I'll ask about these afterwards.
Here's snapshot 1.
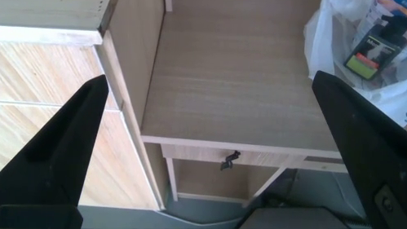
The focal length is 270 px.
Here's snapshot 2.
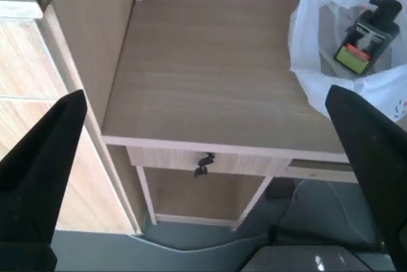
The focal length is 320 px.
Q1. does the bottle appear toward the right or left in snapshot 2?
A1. Right.

